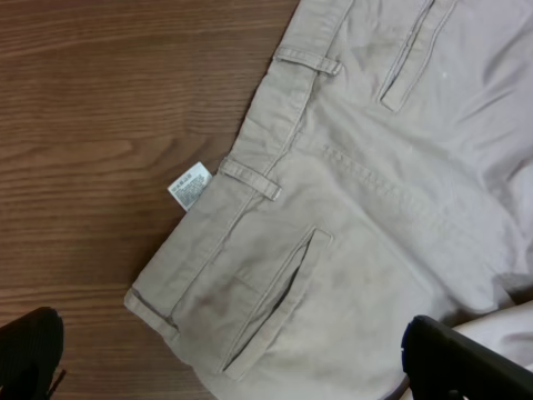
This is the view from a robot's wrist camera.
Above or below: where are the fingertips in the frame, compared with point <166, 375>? The fingertips appear above point <166, 375> in the frame.
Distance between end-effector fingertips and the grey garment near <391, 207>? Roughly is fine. It's 10 inches.
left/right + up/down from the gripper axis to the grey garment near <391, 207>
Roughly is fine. Go 5 inches to the right and 3 inches down.
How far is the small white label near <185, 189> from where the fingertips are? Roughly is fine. About 9 inches straight-line.
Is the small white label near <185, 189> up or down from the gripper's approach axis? The gripper should go down.
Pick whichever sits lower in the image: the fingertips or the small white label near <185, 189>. The fingertips are lower in the image.
